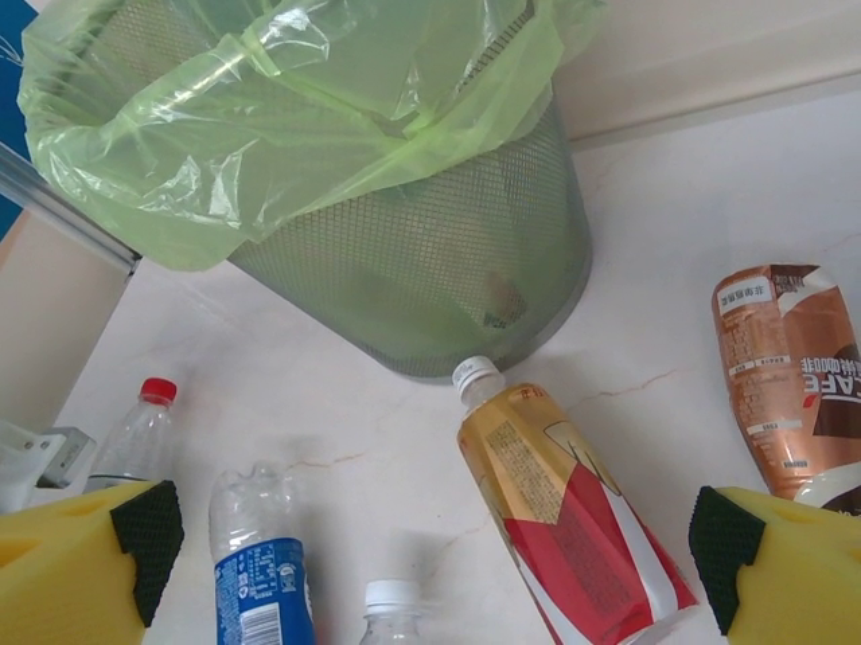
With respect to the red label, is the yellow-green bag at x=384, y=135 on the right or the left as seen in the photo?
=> Left.
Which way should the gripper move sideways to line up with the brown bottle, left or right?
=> Right.
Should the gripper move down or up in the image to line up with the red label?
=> Down.
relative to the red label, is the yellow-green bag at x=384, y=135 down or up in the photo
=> Up.
